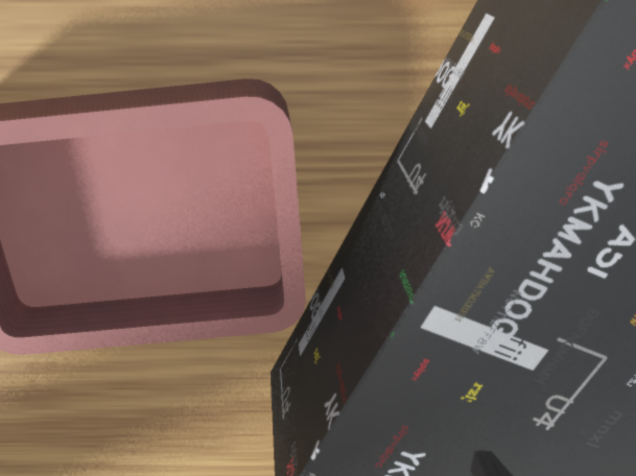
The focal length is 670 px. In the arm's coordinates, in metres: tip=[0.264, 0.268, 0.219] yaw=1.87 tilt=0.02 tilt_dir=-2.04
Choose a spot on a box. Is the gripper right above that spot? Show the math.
Box: at (486, 275)
Where the gripper would land: (237, 217)
Offset right in the image: about 0.070 m
Offset up in the image: about 0.019 m (measured parallel to the ground, though from here the point appears below the landing spot)
Image right, in the arm's axes = (cos(yaw), sin(yaw)) = (cos(1.87), sin(1.87)) = (-0.295, 0.956)
Image up, in the arm's axes = (-sin(yaw), cos(yaw)) = (-0.956, -0.295)
Move = offset right * image right + offset up * image up = 0.070 * (-0.295, 0.956) + 0.019 * (-0.956, -0.295) = (-0.039, 0.061) m
Goal = tip + move = (0.264, 0.268) + (-0.039, 0.061) = (0.225, 0.329) m
Length of the move = sqrt((-0.039)^2 + 0.061^2) = 0.072 m
Lined up (within 0.02 m)? 0.072 >= 0.02, so no
